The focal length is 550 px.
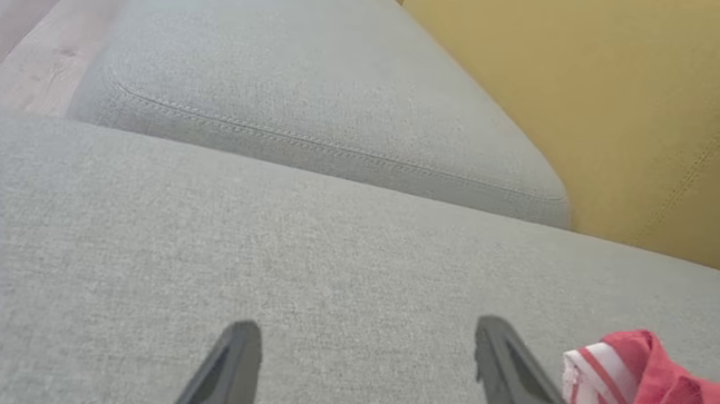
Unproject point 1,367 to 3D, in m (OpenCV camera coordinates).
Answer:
(-0.114, 0.052, 0.167)

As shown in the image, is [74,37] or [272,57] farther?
[74,37]

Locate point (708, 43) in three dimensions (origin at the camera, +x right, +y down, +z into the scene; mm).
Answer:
(373, -169, 604)

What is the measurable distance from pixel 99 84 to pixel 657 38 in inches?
24.19

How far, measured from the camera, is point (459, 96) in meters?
0.737

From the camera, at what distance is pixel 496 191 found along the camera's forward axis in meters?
0.606

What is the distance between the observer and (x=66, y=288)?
20.5 cm

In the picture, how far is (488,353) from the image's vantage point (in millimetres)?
93

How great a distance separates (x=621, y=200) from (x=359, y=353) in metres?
0.547

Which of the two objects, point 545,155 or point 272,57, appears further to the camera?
point 545,155

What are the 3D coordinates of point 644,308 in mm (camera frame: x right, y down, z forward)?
(188, 70, 350)

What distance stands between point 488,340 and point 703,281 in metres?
0.452

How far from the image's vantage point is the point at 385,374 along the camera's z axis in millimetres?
216

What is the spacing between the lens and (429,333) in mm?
249

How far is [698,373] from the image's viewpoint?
29.6cm

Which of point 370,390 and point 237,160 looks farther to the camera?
point 237,160

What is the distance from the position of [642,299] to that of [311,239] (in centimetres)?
23.4

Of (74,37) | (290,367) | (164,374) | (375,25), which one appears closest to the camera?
(164,374)

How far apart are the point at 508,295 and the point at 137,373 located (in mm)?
203

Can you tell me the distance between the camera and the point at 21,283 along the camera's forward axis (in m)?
0.200

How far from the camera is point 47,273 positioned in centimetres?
21.0

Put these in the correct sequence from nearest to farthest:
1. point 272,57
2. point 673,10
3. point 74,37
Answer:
point 272,57 < point 673,10 < point 74,37

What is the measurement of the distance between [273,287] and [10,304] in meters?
0.101
